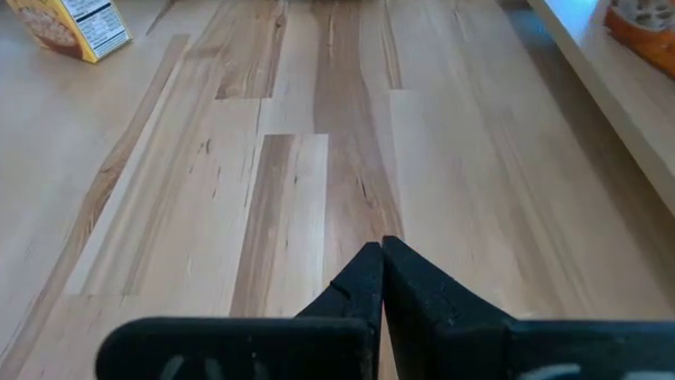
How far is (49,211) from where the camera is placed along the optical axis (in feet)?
0.707

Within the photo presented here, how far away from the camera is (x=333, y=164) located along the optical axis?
23.1 cm

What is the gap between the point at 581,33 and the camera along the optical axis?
0.763 feet

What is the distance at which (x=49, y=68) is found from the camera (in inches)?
12.15

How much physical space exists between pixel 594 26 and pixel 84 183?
353 millimetres

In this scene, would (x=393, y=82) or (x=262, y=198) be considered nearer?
(x=262, y=198)

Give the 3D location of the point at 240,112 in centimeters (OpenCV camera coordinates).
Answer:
(-7.1, -5.7, 26.5)

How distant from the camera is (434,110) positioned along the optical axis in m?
0.259

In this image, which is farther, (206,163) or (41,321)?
(206,163)

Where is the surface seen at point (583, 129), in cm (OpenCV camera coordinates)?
(17.1, -4.2, 24.2)

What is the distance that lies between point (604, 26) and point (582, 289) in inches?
7.24

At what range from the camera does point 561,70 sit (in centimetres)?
28.4

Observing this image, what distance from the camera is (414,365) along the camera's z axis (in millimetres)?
69

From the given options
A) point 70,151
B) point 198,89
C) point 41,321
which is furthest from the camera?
point 198,89

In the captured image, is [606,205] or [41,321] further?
[606,205]

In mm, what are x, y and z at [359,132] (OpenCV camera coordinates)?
(15, -40, 248)

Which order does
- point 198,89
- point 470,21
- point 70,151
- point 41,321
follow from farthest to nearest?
1. point 470,21
2. point 198,89
3. point 70,151
4. point 41,321

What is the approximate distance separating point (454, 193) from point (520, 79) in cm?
13.4

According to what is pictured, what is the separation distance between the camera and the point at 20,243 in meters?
0.202

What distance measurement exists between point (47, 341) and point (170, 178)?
0.335 ft

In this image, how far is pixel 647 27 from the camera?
205 millimetres

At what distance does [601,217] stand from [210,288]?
218 mm

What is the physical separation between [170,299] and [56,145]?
15.7 cm
